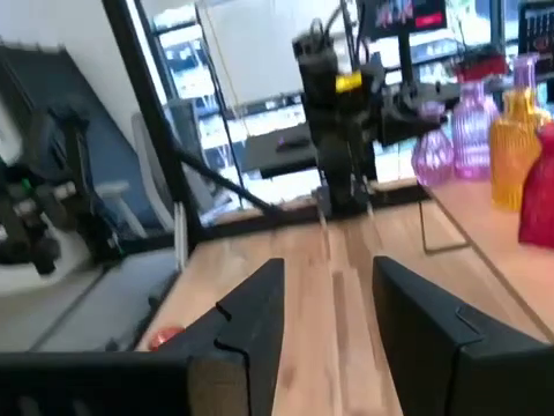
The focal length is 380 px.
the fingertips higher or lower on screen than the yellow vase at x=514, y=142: lower
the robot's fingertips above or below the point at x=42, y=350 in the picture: above
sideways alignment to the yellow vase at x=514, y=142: right 22.5 centimetres
